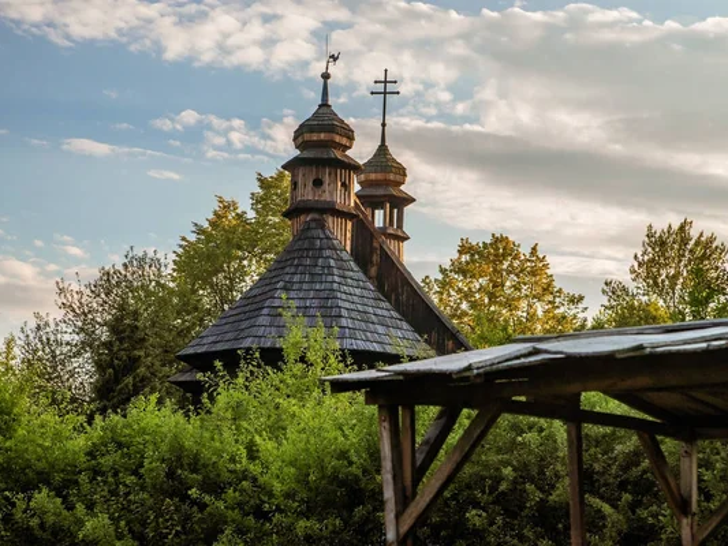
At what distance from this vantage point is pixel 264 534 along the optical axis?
37.4 ft

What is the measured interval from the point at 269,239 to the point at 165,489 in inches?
1141

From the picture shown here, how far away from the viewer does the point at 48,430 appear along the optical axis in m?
14.2

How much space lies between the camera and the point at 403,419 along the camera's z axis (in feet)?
26.4

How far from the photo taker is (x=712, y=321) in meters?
7.60

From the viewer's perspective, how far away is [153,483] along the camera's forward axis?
12330 millimetres

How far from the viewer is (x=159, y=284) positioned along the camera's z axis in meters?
41.9

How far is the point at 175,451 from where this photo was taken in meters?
12.5

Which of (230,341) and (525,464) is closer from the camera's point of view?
(525,464)

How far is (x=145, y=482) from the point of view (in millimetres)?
12519

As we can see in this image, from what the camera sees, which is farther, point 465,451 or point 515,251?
point 515,251

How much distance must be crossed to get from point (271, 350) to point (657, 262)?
19.6 m

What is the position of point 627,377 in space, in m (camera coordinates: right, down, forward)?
(1.54, 0.61, 6.43)

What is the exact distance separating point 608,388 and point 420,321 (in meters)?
20.2

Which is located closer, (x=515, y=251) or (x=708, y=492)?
(x=708, y=492)

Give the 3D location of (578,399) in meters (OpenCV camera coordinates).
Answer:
(1.58, 0.93, 8.10)

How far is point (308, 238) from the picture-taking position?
25.4m

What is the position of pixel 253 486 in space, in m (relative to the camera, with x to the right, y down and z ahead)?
(-1.20, 2.31, 11.93)

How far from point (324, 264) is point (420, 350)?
196 inches

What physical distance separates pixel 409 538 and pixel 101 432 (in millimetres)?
6759

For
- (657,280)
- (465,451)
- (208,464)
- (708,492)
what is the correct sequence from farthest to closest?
(657,280) → (208,464) → (708,492) → (465,451)

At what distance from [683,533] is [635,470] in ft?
4.56

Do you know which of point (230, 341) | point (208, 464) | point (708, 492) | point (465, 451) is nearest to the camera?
point (465, 451)
